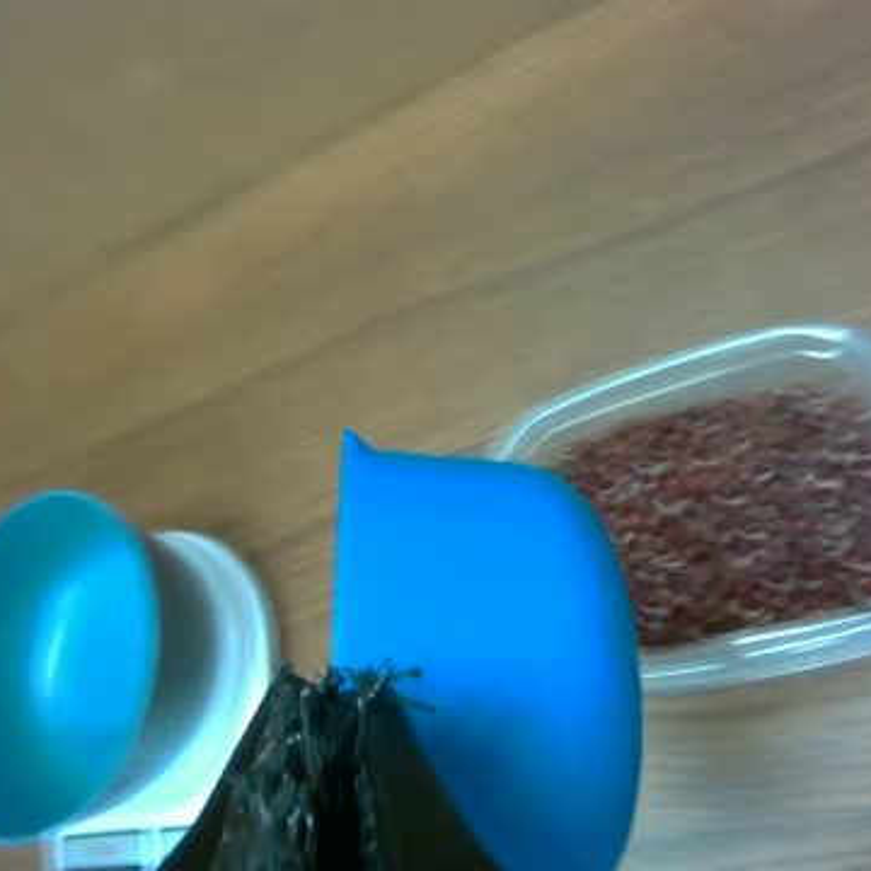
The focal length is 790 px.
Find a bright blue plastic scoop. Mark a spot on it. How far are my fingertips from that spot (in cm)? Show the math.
Where the fingertips would meet: pixel (350, 720), depth ~ 9.5 cm
Bright blue plastic scoop: pixel (480, 577), depth ~ 11.0 cm
Forward = object depth - fingertip depth = 11.0 - 9.5 = 1.5 cm
Right of the fingertips ~ 1.8 cm
Down from the fingertips ~ -1.5 cm
Total distance = sqrt(forward**2 + right**2 + down**2) = sqrt(1.5**2 + 1.8**2 + (-1.5)**2) = 2.8 cm
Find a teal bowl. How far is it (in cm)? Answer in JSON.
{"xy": [44, 654], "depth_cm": 45.8}
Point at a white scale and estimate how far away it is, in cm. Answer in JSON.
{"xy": [129, 835], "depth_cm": 41.9}
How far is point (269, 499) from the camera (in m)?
0.471
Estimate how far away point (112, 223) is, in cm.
59.7
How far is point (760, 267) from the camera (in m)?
0.369
